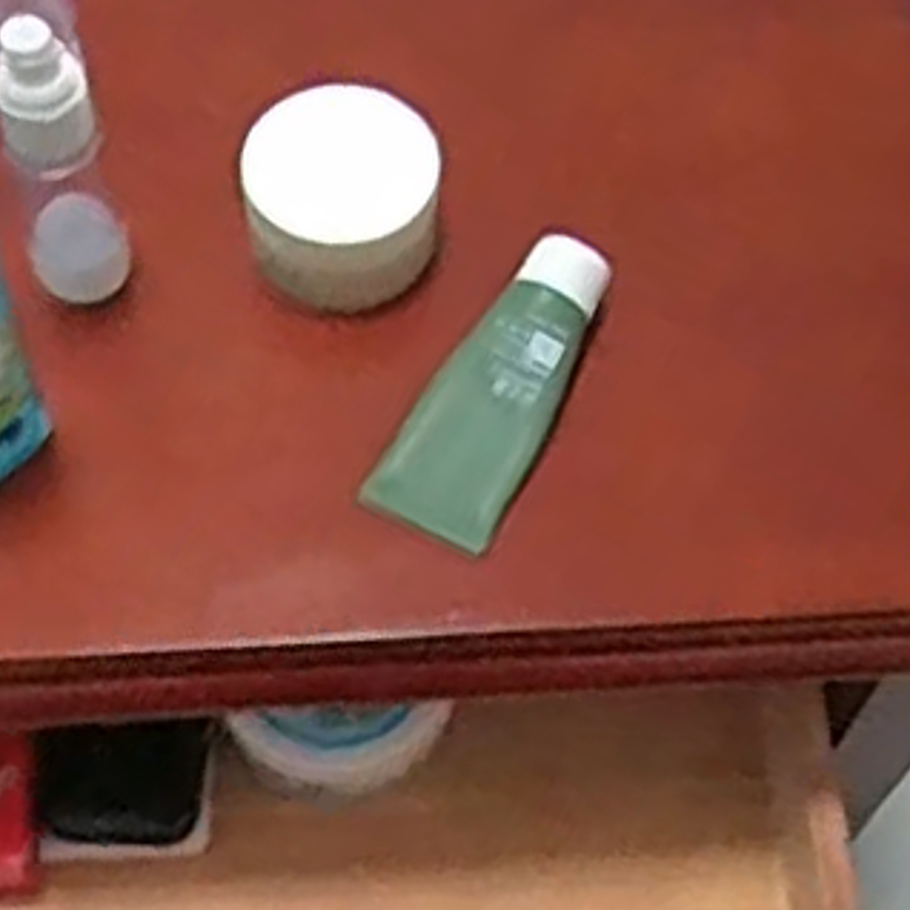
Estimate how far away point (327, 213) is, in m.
0.570
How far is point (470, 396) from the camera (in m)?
0.569
